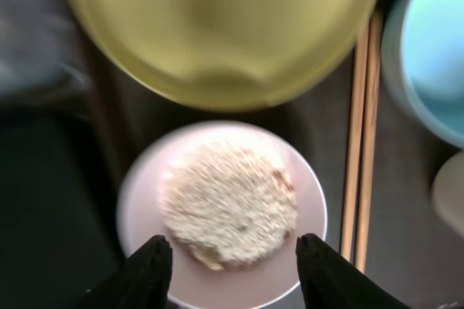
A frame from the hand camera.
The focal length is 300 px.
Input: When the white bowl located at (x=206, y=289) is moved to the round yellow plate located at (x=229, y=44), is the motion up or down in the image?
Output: up
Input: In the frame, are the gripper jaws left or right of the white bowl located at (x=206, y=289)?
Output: right
